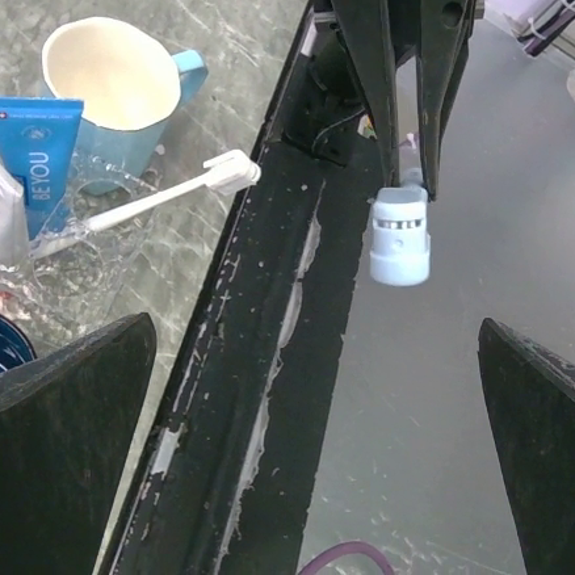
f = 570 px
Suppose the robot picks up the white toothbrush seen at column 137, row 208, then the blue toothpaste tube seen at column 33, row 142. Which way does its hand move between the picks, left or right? left
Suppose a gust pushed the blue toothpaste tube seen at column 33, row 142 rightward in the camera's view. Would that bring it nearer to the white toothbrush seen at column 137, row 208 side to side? yes
